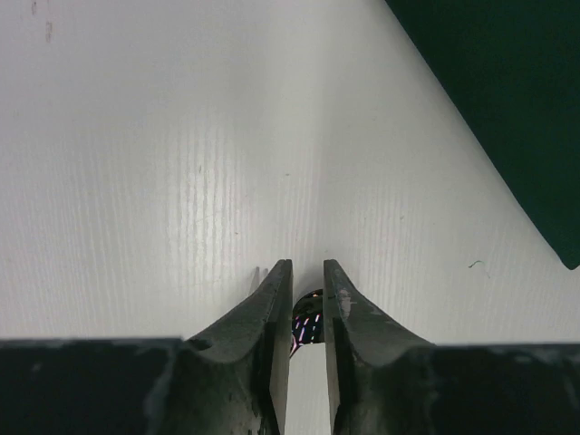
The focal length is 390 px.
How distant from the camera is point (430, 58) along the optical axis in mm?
220

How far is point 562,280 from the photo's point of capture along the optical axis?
0.260 m

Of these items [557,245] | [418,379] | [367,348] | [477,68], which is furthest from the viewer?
[557,245]

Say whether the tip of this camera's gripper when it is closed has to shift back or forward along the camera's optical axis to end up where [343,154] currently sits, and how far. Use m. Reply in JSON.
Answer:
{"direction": "forward", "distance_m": 0.092}

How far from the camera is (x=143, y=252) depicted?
10.16 inches

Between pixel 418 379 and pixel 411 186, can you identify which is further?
pixel 411 186

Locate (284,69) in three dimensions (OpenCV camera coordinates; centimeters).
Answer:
(-0.3, -8.7, 23.0)

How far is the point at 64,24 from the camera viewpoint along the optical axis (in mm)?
227

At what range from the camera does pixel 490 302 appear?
0.264m

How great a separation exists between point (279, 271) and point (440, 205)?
0.159m

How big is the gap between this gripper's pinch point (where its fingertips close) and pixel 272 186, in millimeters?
106

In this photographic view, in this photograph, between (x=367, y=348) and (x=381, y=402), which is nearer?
(x=381, y=402)

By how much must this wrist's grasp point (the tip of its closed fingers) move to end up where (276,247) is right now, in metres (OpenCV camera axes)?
(-0.015, 0.001, 0.107)

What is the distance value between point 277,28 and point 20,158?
0.173 metres

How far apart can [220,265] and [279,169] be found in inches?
2.90

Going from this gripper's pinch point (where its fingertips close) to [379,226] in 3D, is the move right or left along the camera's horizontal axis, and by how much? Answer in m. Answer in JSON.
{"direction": "right", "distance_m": 0.051}

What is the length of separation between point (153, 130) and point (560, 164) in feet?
0.808

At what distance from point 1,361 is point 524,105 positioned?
0.844 ft

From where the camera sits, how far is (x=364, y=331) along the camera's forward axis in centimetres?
7.9

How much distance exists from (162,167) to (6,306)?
0.144 m

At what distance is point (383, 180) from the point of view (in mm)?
245

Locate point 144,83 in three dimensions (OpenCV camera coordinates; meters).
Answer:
(-0.085, -0.078, 0.233)

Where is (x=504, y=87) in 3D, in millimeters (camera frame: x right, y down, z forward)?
(123, -75, 217)

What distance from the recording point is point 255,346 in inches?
2.81

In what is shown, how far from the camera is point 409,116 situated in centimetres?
23.5

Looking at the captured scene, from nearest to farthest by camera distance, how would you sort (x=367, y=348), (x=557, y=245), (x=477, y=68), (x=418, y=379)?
(x=418, y=379) → (x=367, y=348) → (x=477, y=68) → (x=557, y=245)

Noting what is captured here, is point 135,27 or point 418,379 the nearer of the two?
point 418,379
